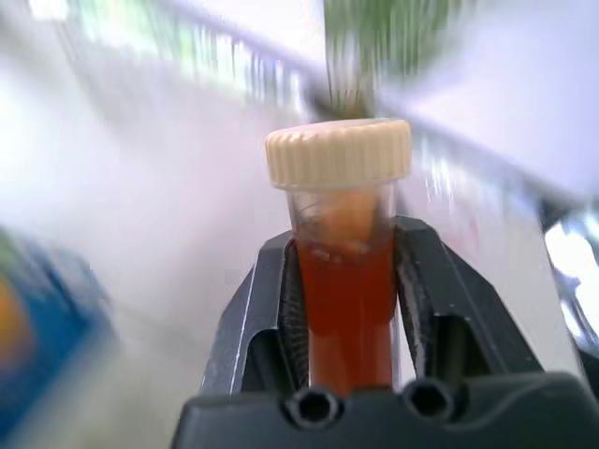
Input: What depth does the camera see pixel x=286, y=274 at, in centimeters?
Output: 7.8 cm, roughly.
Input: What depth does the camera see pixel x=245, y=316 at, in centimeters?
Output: 6.8 cm, roughly.
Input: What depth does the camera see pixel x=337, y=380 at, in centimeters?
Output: 9.3 cm, roughly.
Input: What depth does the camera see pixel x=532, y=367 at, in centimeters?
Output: 5.5 cm, roughly.
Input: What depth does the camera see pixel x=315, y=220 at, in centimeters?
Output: 8.0 cm, roughly.
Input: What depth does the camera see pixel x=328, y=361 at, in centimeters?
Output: 9.2 cm, roughly.
